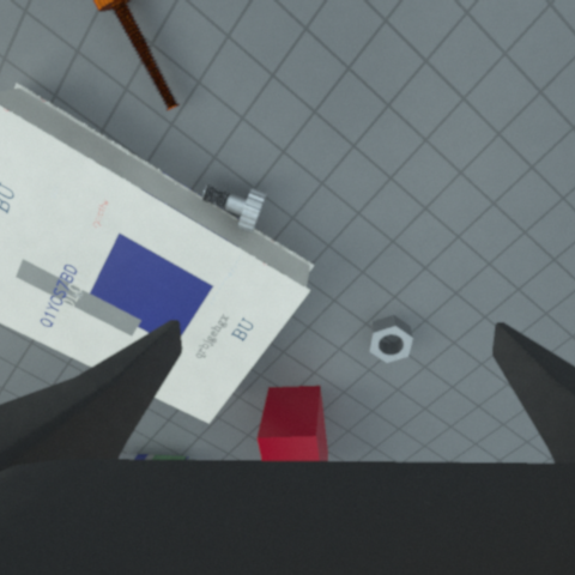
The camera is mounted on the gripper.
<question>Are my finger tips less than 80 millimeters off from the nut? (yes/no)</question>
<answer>No</answer>
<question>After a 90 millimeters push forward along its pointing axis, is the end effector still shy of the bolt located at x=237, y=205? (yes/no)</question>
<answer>Yes</answer>
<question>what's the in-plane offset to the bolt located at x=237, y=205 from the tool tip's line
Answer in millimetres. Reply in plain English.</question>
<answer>The offset is 55 millimeters left and 23 millimeters up.</answer>
